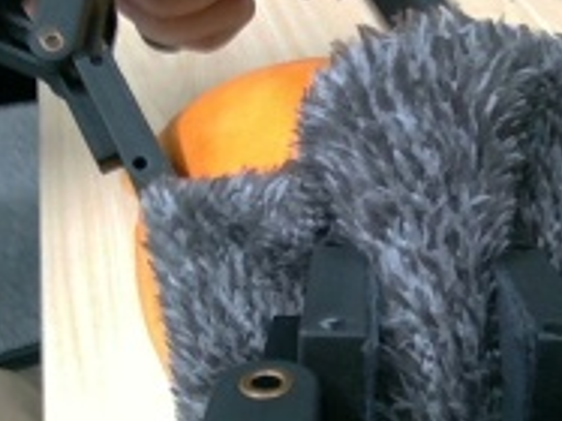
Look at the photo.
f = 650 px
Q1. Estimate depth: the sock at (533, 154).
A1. 8.8 cm

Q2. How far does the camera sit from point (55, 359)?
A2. 24.9 cm

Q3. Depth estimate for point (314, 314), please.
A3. 7.5 cm

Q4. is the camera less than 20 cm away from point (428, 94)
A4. yes

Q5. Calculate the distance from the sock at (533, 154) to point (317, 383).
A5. 4.5 cm

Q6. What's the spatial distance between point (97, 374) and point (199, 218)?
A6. 16.5 cm

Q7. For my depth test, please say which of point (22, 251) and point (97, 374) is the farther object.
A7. point (22, 251)

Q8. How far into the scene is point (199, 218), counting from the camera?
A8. 9.5 cm

